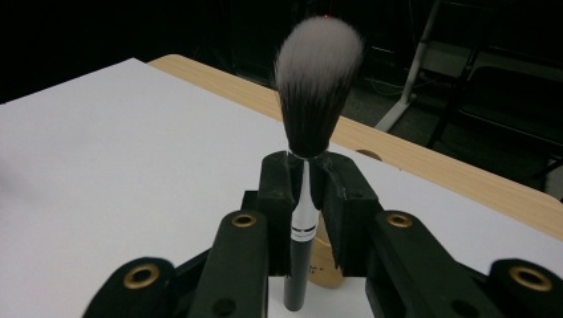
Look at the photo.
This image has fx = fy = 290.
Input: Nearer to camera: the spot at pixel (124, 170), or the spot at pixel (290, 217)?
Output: the spot at pixel (290, 217)
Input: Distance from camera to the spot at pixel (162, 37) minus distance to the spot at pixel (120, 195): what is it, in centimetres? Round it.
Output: 106 cm
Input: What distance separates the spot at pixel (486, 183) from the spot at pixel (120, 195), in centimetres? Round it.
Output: 48 cm
